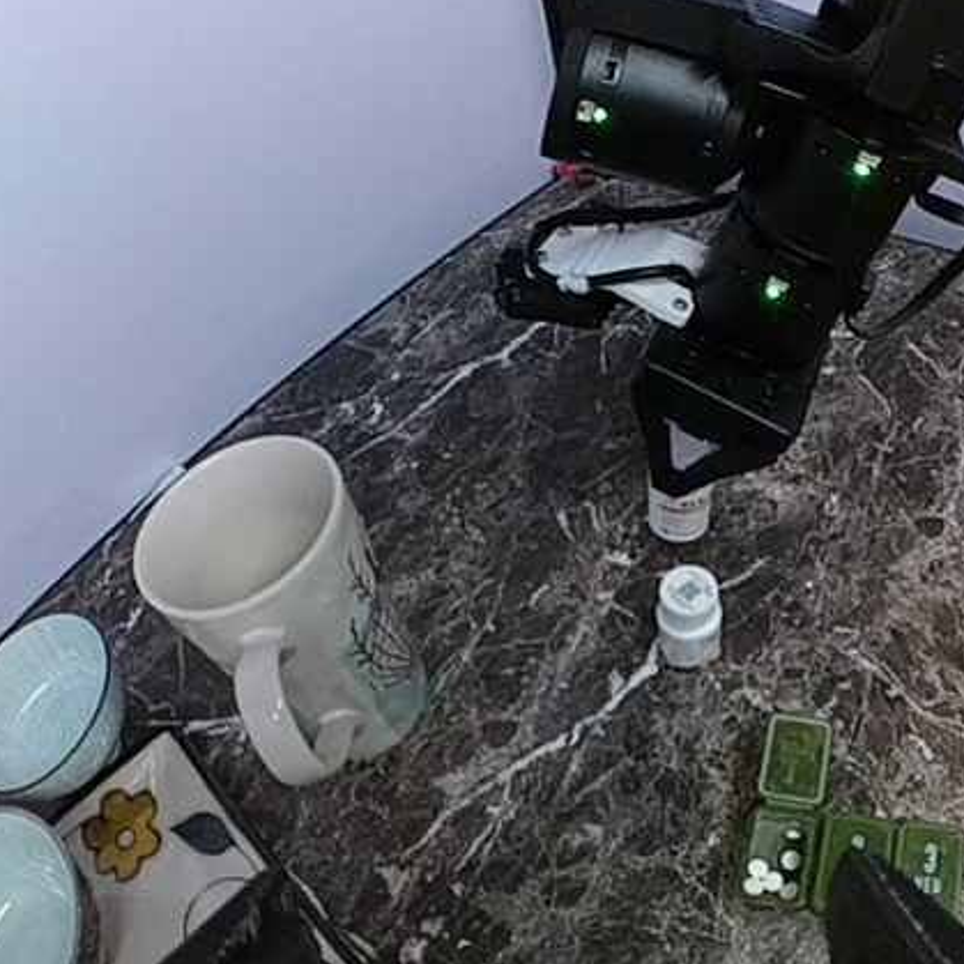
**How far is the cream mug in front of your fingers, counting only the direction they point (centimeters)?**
approximately 22.1 cm

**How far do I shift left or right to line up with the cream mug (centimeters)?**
left 15.1 cm

